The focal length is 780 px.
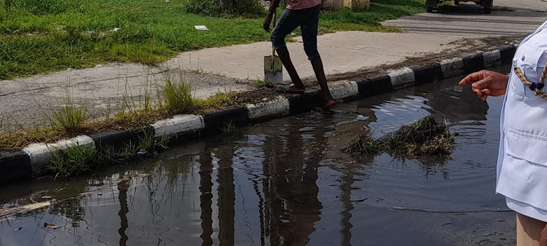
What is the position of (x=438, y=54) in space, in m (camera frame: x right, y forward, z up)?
(2.25, 10.43, 0.94)

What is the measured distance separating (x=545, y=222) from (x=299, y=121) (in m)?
5.26

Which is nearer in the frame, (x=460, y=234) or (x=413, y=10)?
(x=460, y=234)

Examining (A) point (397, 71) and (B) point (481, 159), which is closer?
(B) point (481, 159)

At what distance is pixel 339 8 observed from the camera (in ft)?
49.1

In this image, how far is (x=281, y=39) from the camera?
754 centimetres

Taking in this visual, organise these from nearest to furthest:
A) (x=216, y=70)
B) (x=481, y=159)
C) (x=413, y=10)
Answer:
(x=481, y=159)
(x=216, y=70)
(x=413, y=10)

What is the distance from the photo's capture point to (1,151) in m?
5.72

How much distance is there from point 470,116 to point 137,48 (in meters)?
4.19

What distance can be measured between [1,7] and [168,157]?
22.8 ft

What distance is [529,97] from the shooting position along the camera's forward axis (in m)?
2.11

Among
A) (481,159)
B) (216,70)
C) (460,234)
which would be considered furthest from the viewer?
(216,70)

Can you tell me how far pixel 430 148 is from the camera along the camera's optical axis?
6.14 metres

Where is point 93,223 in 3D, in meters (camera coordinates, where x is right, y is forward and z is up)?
(-1.05, 4.77, -0.59)

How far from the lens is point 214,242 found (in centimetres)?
437

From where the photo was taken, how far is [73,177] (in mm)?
5748

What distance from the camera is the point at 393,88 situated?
8833mm

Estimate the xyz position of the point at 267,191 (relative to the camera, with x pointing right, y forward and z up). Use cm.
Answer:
(-4, 529, -46)

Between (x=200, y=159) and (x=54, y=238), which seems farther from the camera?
(x=200, y=159)

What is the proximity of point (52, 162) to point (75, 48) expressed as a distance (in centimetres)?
403

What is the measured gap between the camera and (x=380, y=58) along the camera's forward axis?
9.94 m

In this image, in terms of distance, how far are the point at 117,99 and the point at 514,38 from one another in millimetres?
7092

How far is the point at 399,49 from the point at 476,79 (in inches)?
328
